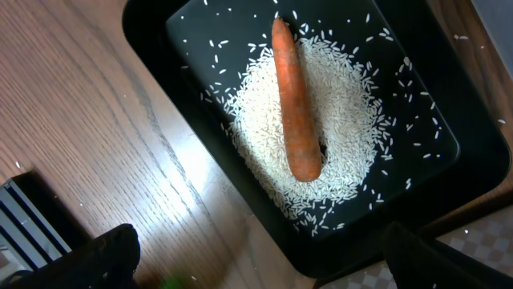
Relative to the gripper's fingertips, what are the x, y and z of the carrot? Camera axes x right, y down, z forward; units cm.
3.6, -3.6, 11.6
